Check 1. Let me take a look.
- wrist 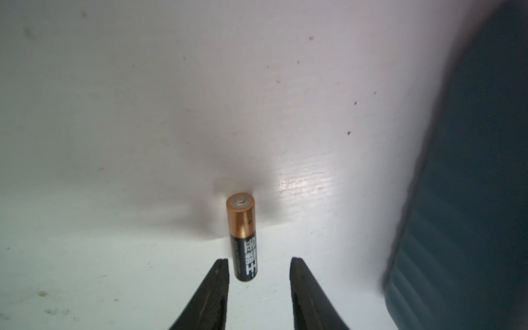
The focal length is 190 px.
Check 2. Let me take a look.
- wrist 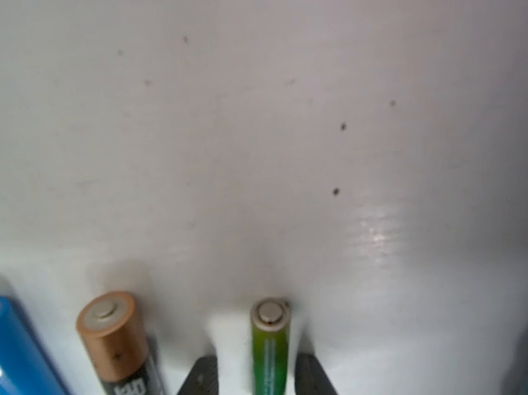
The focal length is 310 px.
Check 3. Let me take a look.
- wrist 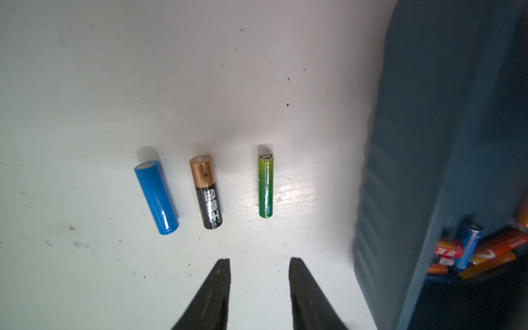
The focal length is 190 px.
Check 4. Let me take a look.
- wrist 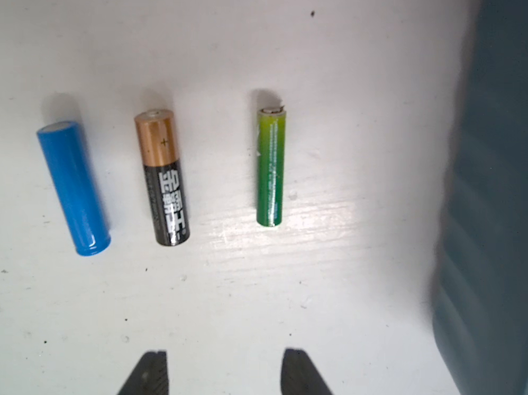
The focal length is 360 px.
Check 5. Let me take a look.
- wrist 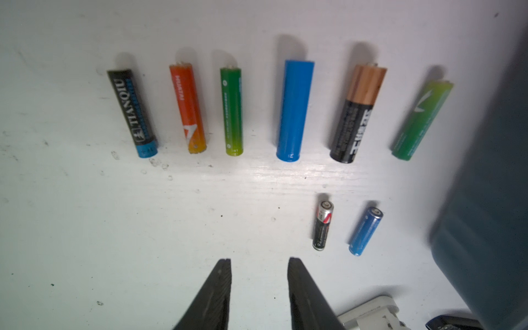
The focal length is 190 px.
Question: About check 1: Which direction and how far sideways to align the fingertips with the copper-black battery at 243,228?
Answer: 0.9 cm to the left.

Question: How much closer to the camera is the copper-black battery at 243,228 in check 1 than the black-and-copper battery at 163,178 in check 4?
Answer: 3.7 cm.

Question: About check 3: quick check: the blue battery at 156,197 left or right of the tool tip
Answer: Left.

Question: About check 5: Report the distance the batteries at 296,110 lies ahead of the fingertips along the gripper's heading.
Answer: 3.1 cm.

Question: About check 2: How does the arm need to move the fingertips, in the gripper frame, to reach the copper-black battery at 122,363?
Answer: 3.5 cm to the left / 1.7 cm up / 1.0 cm back.

